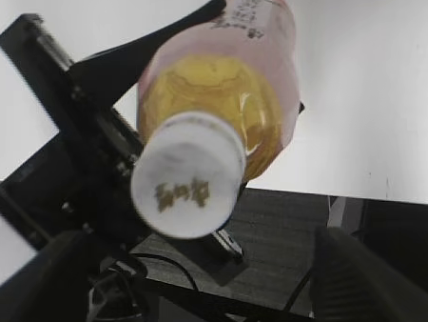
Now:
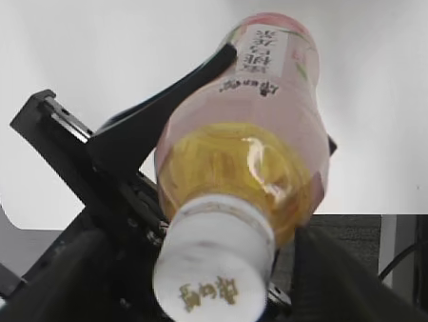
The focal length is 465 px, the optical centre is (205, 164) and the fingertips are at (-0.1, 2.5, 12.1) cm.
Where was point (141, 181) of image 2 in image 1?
[115, 117]
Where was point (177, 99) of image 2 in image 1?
[168, 34]
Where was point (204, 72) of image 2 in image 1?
[200, 16]
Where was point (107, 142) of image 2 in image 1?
[90, 69]
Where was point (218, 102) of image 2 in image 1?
[208, 38]
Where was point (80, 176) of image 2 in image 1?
[58, 102]
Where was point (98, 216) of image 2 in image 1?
[71, 143]
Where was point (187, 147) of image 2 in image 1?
[176, 72]
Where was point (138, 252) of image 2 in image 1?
[106, 181]
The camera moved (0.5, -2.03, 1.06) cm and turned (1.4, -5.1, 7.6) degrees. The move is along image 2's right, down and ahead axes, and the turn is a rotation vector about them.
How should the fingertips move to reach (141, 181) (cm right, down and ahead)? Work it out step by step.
In image 1: (115, 117)
Lens distortion: small
Without the rotation = (115, 117) rotated by (-1.4, 5.1, -7.6) degrees = (153, 138)
Parallax in y = 138 - 181 = -43 px
Pixels from centre = 138 - 164 = -26 px
Depth = (focal length * move down - pixels from centre * move ahead) / parallax = (465 * (-2.03) - (-26) * 1.06) / (-43) = (-943.95 - (-27.56)) / (-43) = -916.39 / (-43) = 21.3 cm
Right of the camera = (x - centre x) * depth / focal length = (141 - 205) * 21.3 / 465 = -2.9 cm
Down from the camera = (y - centre y) * depth / focal length = (181 - 164) * 21.3 / 465 = 0.8 cm
From the fingertips = (right, down, depth) - fingertips = (-2.9, 0.8, 21.3) - (-0.1, 2.5, 12.1) = (-2.8, -1.7, 9.2) cm
Between the fingers? no
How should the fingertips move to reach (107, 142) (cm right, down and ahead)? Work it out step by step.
In image 1: (90, 69)
Lens distortion: small
Without the rotation = (90, 69) rotated by (-1.4, 5.1, -7.6) degrees = (123, 95)
Parallax in y = 95 - 142 = -47 px
Pixels from centre = 95 - 164 = -69 px
Depth = (focal length * move down - pixels from centre * move ahead) / parallax = (465 * (-2.03) - (-69) * 1.06) / (-47) = (-943.95 - (-73.14)) / (-47) = -870.81 / (-47) = 18.5 cm
Right of the camera = (x - centre x) * depth / focal length = (107 - 205) * 18.5 / 465 = -3.9 cm
Down from the camera = (y - centre y) * depth / focal length = (142 - 164) * 18.5 / 465 = -0.9 cm
From the fingertips = (right, down, depth) - fingertips = (-3.9, -0.9, 18.5) - (-0.1, 2.5, 12.1) = (-3.8, -3.4, 6.4) cm
Between the fingers? no
